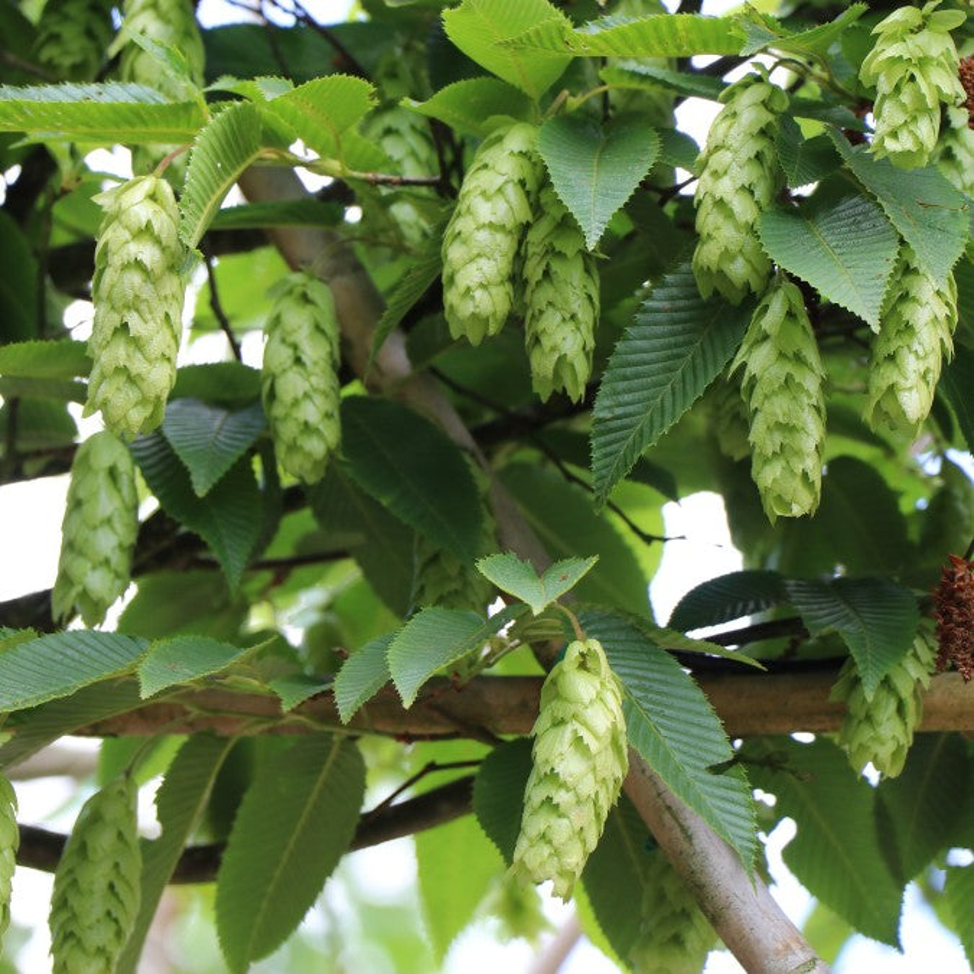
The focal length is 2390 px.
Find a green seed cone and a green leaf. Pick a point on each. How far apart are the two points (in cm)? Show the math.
Green seed cone: at (134, 306), depth ≈ 67.2 cm
Green leaf: at (677, 729), depth ≈ 68.8 cm
Difference in the image plane ≈ 19.6 cm
Depth difference = 68.8 − 67.2 = 1.6 cm
Total distance = √(difference in the image plane² + depth difference²) = √(19.6² + 1.6²) = 19.7 cm
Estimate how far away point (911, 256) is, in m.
0.683
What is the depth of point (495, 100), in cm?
75.0
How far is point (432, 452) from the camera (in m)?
0.824
